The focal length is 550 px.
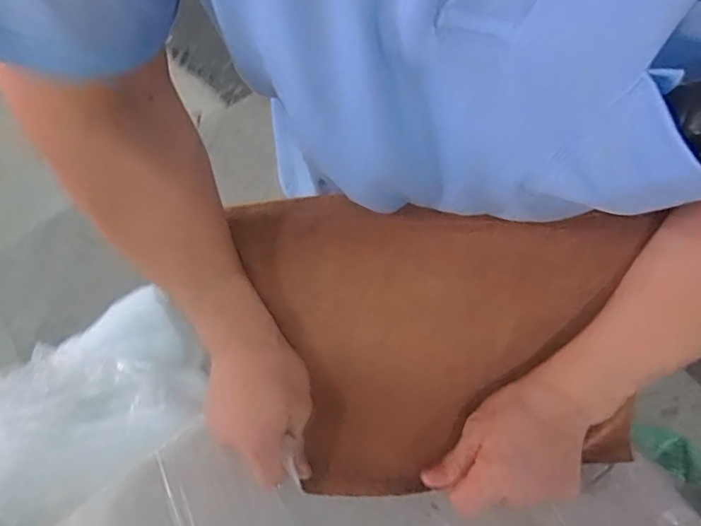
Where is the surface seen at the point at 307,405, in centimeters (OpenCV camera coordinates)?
(-3.6, 11.9, 45.9)

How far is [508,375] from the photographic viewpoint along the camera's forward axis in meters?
0.46

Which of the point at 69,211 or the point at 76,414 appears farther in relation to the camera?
the point at 69,211

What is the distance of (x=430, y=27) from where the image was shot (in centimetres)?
21.1

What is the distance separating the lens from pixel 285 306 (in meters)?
0.43

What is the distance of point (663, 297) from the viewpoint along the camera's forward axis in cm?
38.7

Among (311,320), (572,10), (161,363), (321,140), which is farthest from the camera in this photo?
(161,363)

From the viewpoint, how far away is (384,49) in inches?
8.73

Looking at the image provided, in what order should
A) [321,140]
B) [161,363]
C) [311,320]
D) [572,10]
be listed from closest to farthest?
[572,10], [321,140], [311,320], [161,363]

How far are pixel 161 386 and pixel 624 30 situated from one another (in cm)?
92.9

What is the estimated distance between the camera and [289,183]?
1.899ft

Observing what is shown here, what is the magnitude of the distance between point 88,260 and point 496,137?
4.808ft

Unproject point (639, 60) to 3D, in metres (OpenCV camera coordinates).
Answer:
(0.103, -0.072, 0.194)

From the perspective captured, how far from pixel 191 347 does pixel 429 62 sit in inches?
43.15

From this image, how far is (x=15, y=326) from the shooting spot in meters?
1.37

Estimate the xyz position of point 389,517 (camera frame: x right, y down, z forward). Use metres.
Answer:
(0.034, 0.223, 0.480)

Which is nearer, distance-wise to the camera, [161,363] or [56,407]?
[56,407]

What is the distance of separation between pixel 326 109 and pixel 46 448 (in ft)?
2.60

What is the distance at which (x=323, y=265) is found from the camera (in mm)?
417

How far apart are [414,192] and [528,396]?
204mm

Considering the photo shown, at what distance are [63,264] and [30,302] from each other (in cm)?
12.5

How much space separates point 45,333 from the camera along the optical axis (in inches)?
54.78

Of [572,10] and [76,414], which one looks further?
[76,414]
